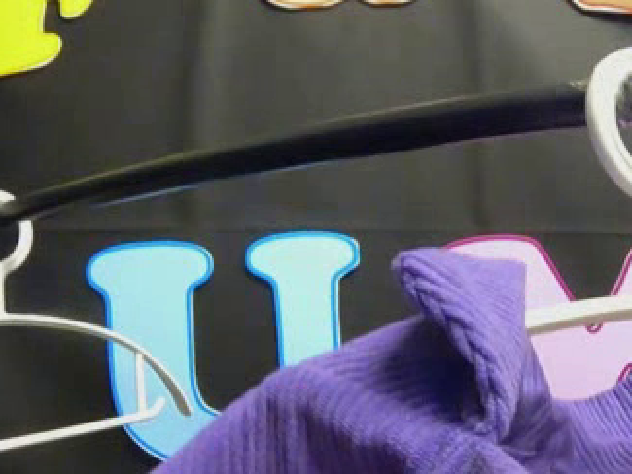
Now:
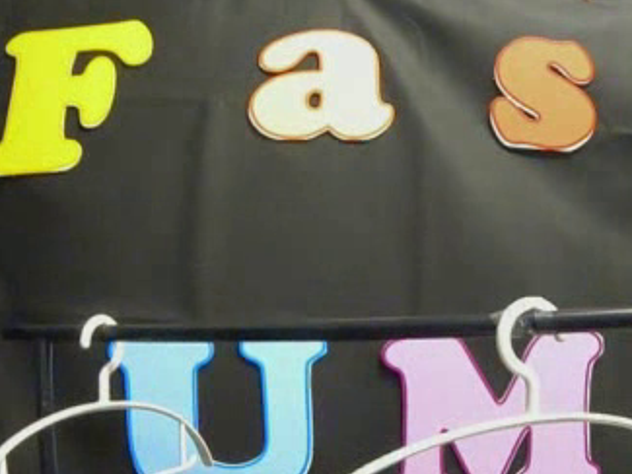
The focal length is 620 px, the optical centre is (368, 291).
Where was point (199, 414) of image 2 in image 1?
[192, 345]
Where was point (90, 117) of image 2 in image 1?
[72, 7]
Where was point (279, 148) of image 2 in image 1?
[294, 18]
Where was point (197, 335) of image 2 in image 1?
[113, 184]
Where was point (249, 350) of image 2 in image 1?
[258, 261]
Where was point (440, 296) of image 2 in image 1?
[508, 186]
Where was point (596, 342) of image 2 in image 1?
out of view
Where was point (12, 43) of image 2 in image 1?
out of view
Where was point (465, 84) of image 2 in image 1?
out of view
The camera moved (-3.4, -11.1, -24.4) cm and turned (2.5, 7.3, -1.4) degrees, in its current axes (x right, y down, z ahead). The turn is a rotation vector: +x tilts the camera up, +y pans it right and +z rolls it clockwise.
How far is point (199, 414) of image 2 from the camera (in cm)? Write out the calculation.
Same point in image 1: (192, 345)
Lens distortion: too large to triangulate
Depth by eye: about 92.6 cm
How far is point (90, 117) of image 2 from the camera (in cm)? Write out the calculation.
Same point in image 1: (72, 7)
Lens distortion: too large to triangulate
Depth by eye: about 94.8 cm
